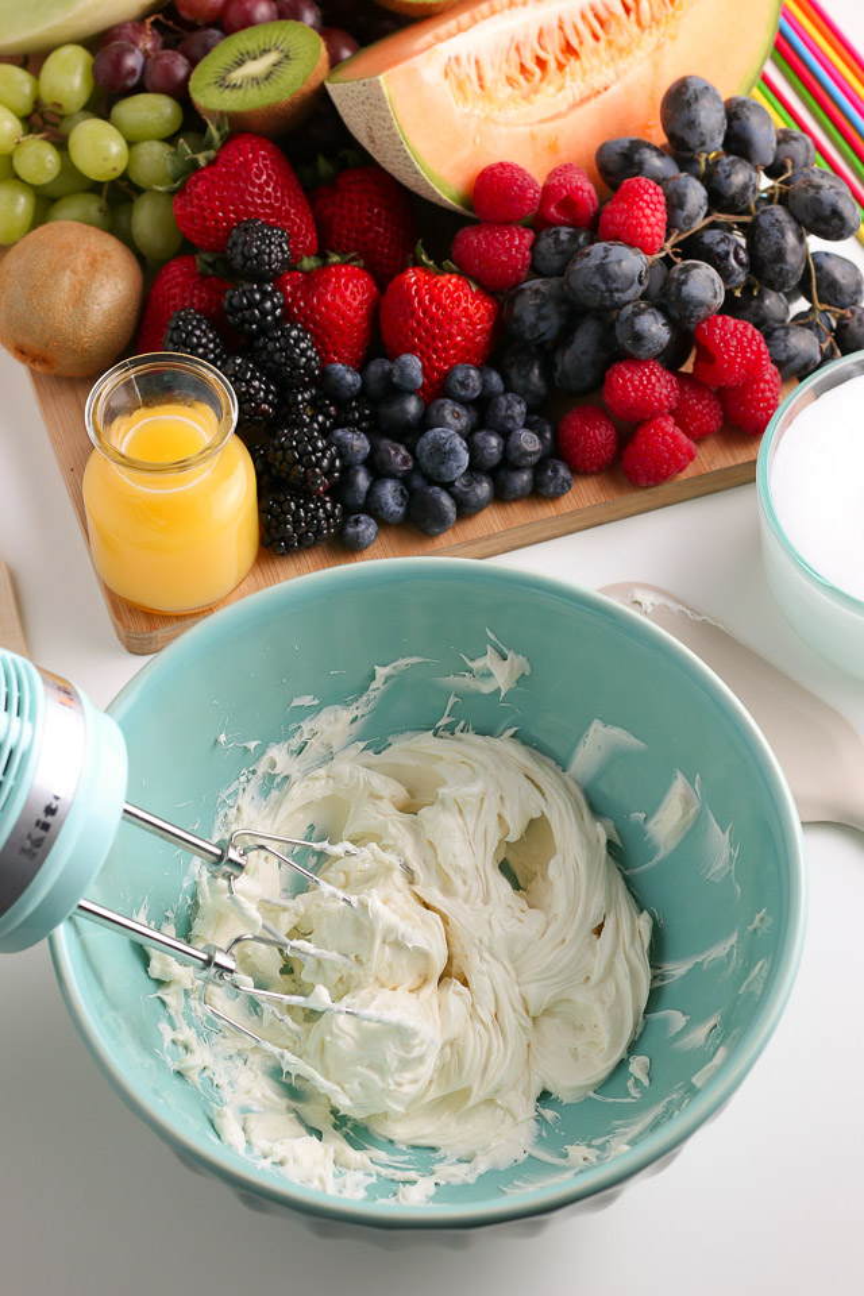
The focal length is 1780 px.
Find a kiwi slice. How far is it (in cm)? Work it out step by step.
Position in the image: (261, 77)
Endpoints: (195, 104), (326, 53)
Apparent size = √((326 − 195)² + (104 − 53)²) = 141 px
Physical size ≈ 5.3 cm
Distance from the camera = focal length × physical size / apparent size = 1780 × 5.3 / 141 = 66.9 cm
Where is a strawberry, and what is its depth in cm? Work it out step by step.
Position in the image: (243, 195)
Endpoints: (178, 189), (308, 203)
Apparent size = √((308 − 178)² + (203 − 189)²) = 131 px
Physical size ≈ 4.8 cm
Distance from the camera = focal length × physical size / apparent size = 1780 × 4.8 / 131 = 65.2 cm
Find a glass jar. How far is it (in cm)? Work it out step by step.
Position in the image: (168, 485)
Endpoints: (154, 355), (181, 612)
Apparent size = √((181 − 154)² + (612 − 355)²) = 258 px
Physical size ≈ 8.8 cm
Distance from the camera = focal length × physical size / apparent size = 1780 × 8.8 / 258 = 60.7 cm
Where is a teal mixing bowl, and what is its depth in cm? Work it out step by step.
Position in the image: (554, 710)
Endpoints: (132, 764), (802, 921)
Apparent size = √((802 − 132)² + (921 − 764)²) = 688 px
Physical size ≈ 20.7 cm
Distance from the camera = focal length × physical size / apparent size = 1780 × 20.7 / 688 = 53.6 cm
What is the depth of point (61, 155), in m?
0.69
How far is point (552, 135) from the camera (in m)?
0.68
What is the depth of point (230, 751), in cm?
56.2
